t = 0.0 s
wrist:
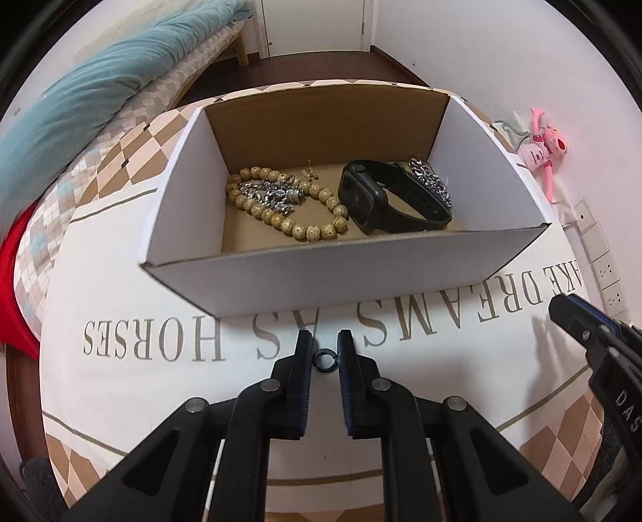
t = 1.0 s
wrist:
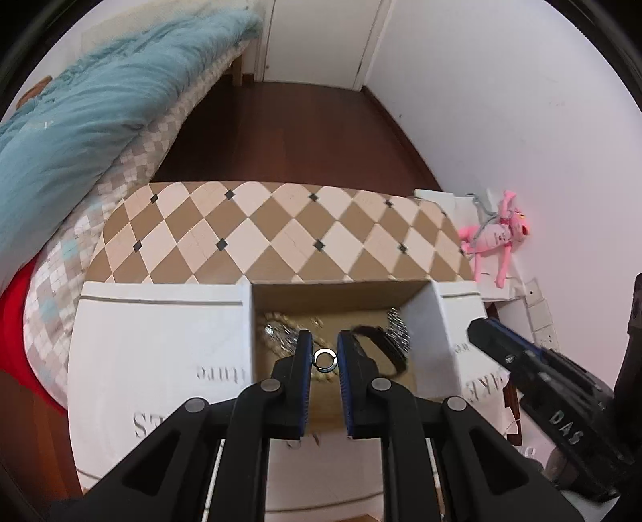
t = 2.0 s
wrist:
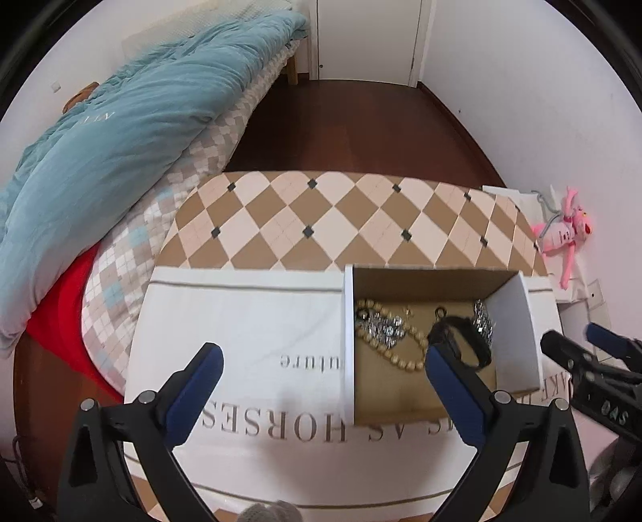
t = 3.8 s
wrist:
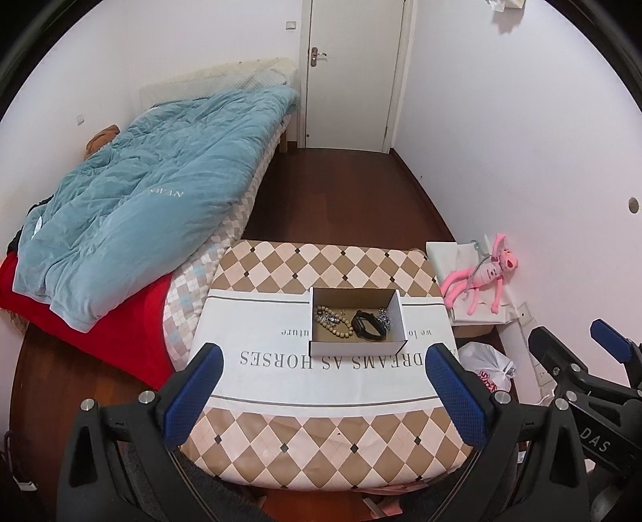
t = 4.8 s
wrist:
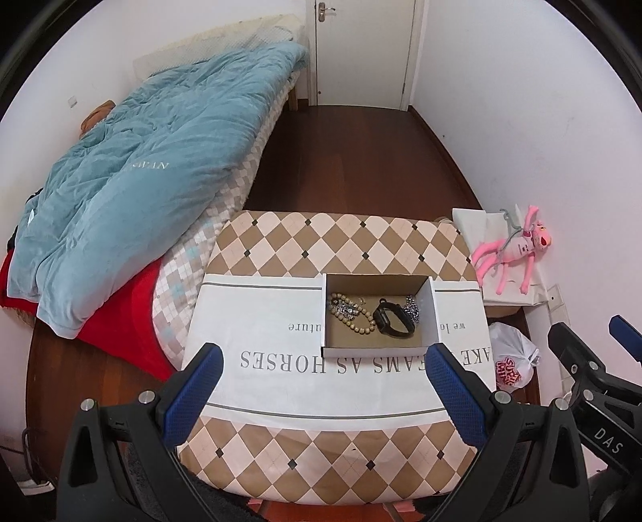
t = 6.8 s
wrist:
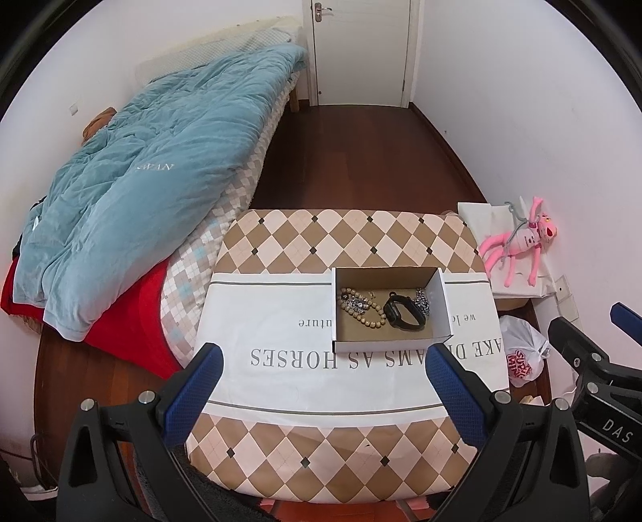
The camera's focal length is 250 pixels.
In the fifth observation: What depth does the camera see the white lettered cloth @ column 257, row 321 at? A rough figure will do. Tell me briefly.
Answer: 418 mm.
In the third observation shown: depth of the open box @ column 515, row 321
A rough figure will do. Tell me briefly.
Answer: Approximately 188 mm.
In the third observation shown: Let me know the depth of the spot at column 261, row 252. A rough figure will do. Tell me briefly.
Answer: Approximately 281 mm.
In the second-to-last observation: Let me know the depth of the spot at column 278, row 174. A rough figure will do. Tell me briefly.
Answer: The depth is 1328 mm.
